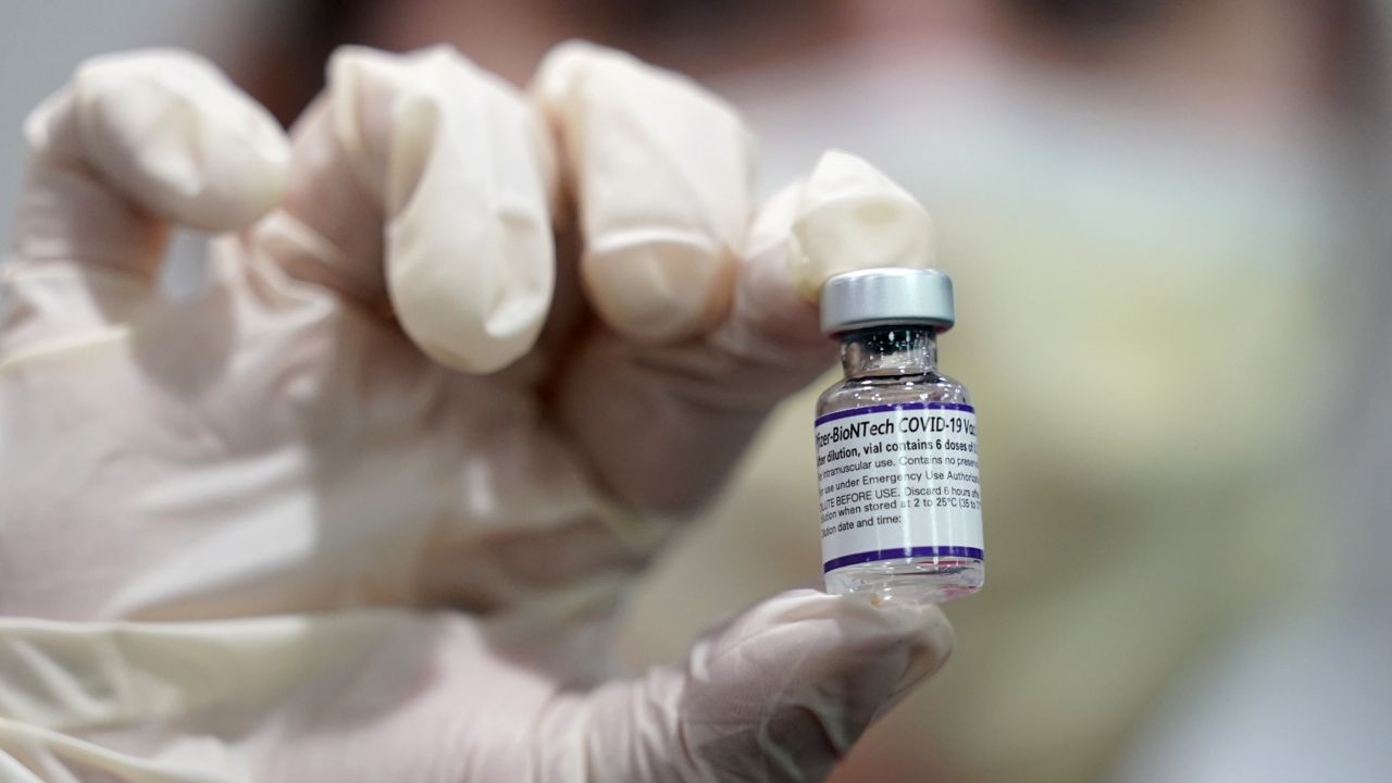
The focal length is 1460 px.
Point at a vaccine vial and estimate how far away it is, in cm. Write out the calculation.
Pixel: (896, 445)
Edges: (883, 269), (908, 600)
Span in the image = √((908 - 883)² + (600 - 269)²) = 332 px
True span ≈ 3.5 cm
Distance from the camera = focal length · true span / span in the image = 1460 · 3.5 / 332 = 15.4 cm
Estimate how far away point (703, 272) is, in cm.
18.9
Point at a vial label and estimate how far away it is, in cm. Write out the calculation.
Pixel: (898, 484)
Edges: (821, 510), (976, 456)
Span in the image = √((976 - 821)² + (510 - 456)²) = 164 px
True span ≈ 1.7 cm
Distance from the camera = focal length · true span / span in the image = 1460 · 1.7 / 164 = 15.1 cm
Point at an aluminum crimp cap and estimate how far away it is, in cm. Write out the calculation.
Pixel: (887, 300)
Edges: (821, 302), (951, 296)
Span in the image = √((951 - 821)² + (302 - 296)²) = 130 px
True span ≈ 1.4 cm
Distance from the camera = focal length · true span / span in the image = 1460 · 1.4 / 130 = 15.7 cm
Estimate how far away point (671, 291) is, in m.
0.19
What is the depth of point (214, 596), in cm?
19.1
